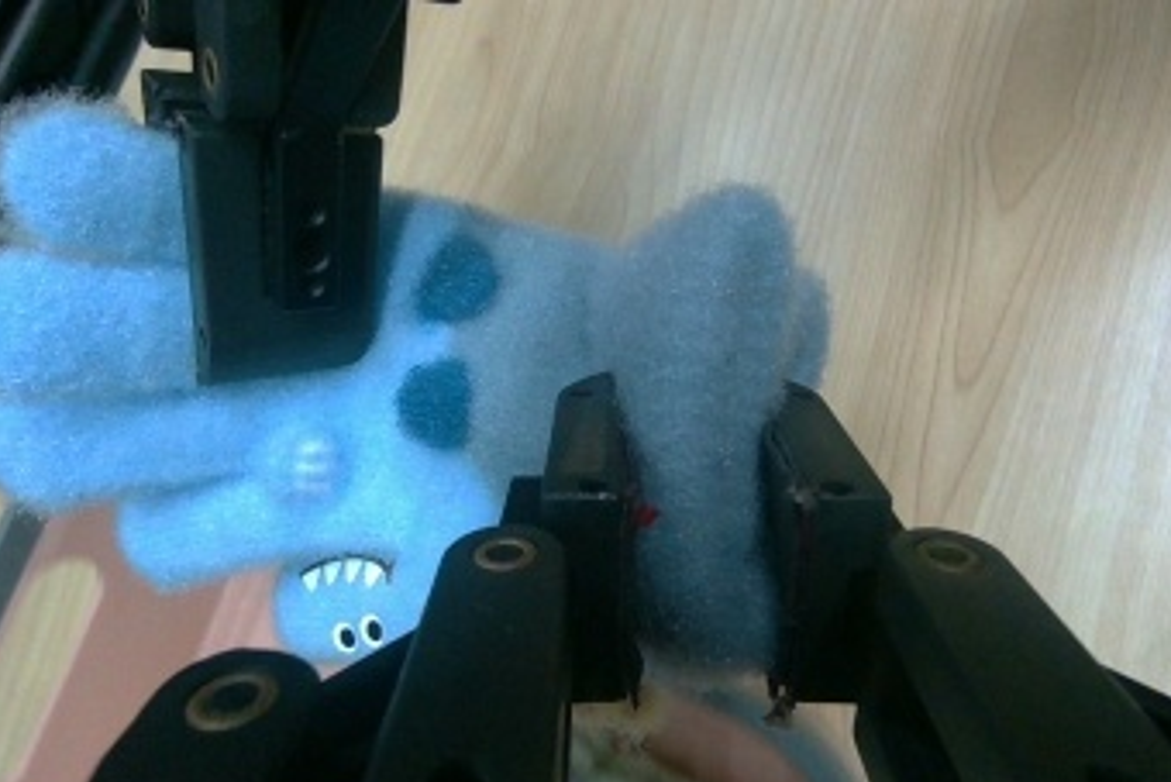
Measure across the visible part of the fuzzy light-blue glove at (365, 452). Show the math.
Real span ≈ 7.9 cm
Opposite edges: (339, 655), (400, 194)
Span in pixels = √((400 − 339)² + (655 − 194)²) = 465 px
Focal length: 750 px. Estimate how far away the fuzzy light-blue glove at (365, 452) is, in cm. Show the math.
Depth = focal length × real span / span in pixels = 750 × 7.9 / 465 = 12.7 cm
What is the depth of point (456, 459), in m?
0.108
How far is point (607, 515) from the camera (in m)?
0.068
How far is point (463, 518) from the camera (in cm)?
10.7
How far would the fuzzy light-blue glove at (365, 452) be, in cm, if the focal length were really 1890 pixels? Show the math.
Depth = focal length × real span / span in pixels = 1890 × 7.9 / 465 = 32.1 cm
